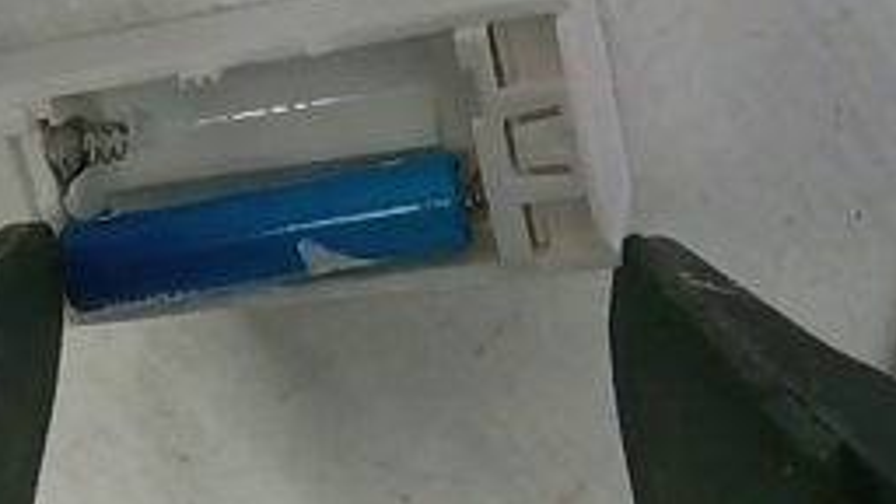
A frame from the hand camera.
**From the camera, how far is the battery near (393, 211)? Use a full sentence.**
Along the camera's viewing axis, the battery near (393, 211) is 0.14m out.

**I'm curious how wide the battery near (393, 211) is. Use a full sentence.**
The width of the battery near (393, 211) is 0.01m.

**Let me know the length of the battery near (393, 211). Use a full sentence.**
From one end to the other, the battery near (393, 211) is roughly 0.04m.

